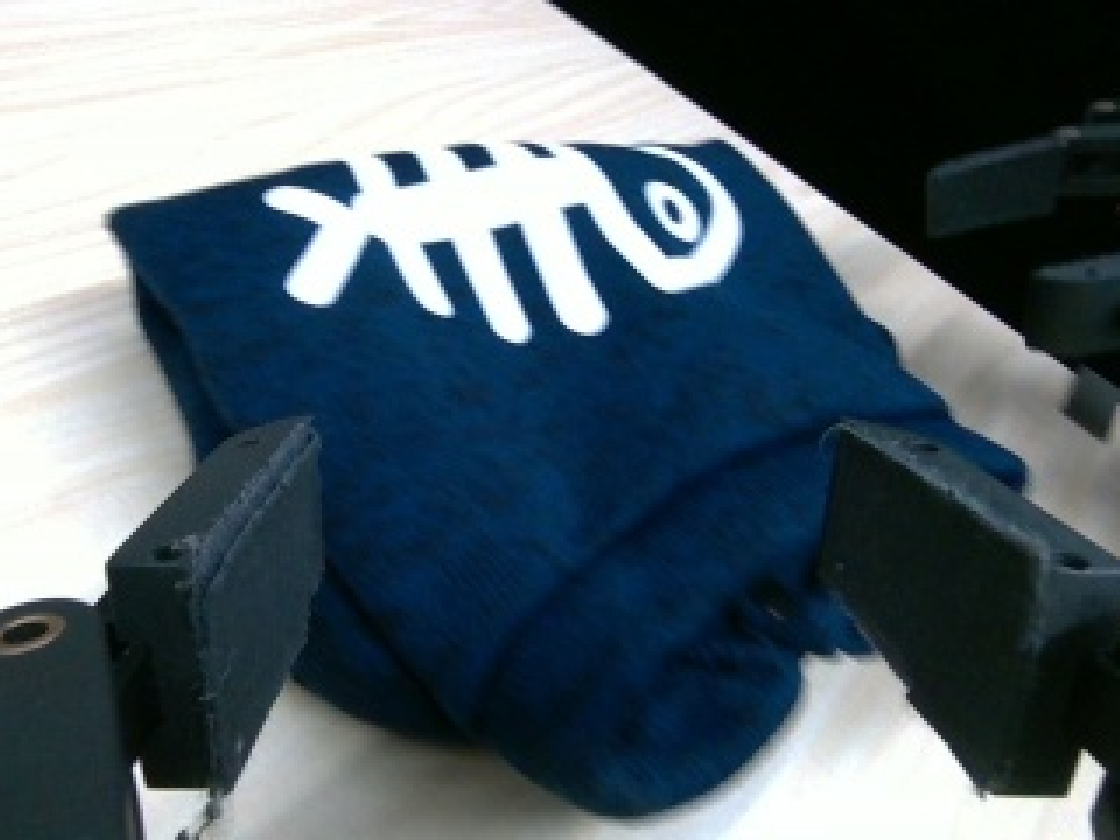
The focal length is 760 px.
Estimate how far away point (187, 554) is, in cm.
6.7
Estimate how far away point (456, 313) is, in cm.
18.0
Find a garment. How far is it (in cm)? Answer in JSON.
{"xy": [561, 334], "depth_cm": 18.9}
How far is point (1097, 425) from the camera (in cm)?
31.3
